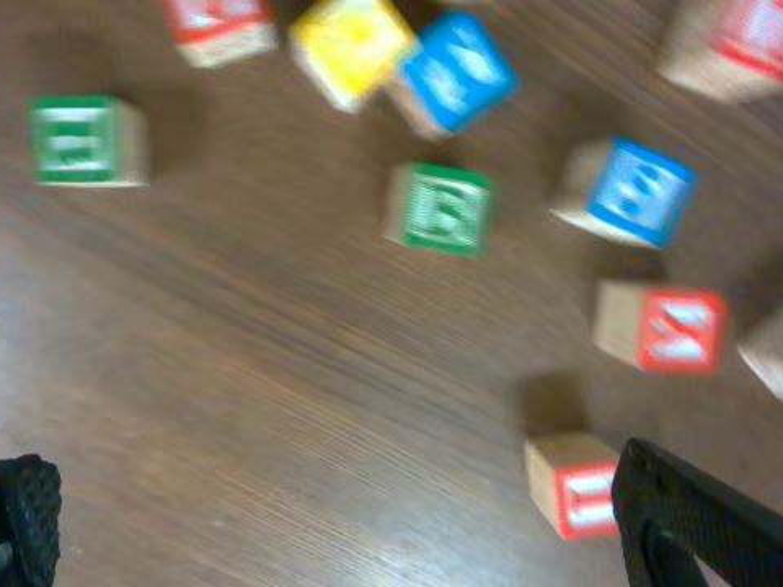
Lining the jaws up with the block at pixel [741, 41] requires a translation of 15.1 cm right and 7.1 cm up.
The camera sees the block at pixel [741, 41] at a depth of 18.8 cm.
